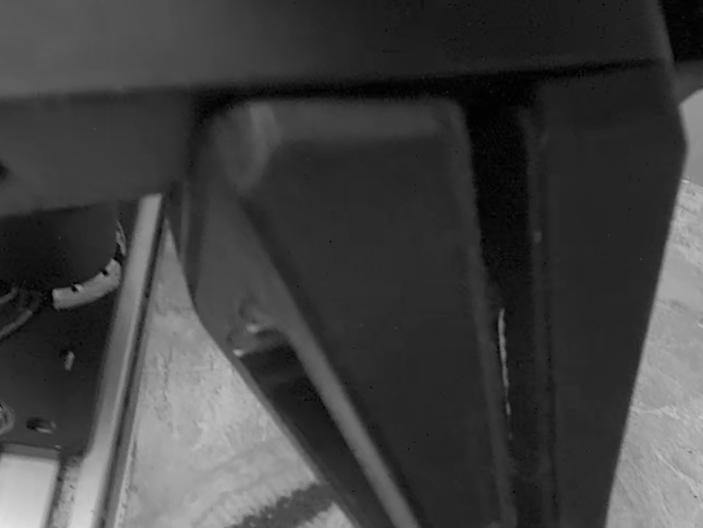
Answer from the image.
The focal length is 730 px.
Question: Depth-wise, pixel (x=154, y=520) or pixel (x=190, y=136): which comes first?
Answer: pixel (x=190, y=136)

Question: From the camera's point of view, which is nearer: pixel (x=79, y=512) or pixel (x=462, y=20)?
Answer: pixel (x=462, y=20)

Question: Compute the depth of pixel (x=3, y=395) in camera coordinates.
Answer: 14.9 inches

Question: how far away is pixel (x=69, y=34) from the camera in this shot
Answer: 2.4 inches

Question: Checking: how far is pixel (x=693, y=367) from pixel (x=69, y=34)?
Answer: 21.5 inches

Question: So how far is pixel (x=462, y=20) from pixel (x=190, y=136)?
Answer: 1.0 inches

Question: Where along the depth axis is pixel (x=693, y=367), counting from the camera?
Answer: 20.6 inches

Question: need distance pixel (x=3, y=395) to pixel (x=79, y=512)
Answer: 2.3 inches

